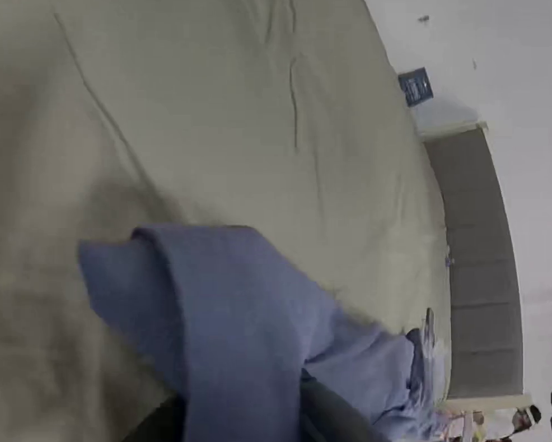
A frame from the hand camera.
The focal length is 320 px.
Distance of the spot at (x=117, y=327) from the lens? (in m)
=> Looks like 0.095 m.
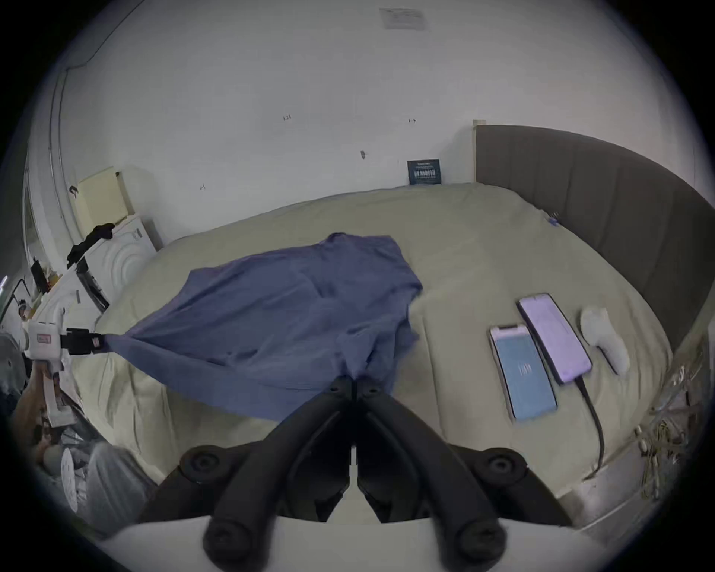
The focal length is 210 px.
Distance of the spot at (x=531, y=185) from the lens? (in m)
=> Looks like 0.495 m.
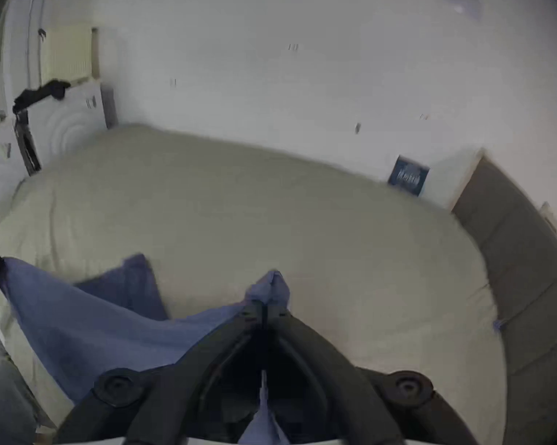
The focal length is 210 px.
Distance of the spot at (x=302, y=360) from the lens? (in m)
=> Looks like 0.063 m.
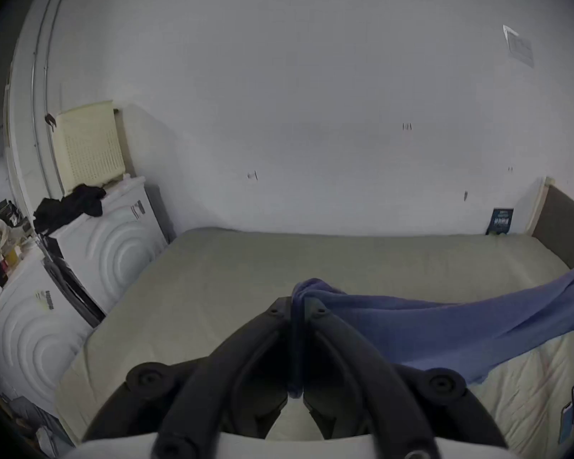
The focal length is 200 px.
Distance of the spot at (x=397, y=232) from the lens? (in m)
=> Looks like 0.845 m.
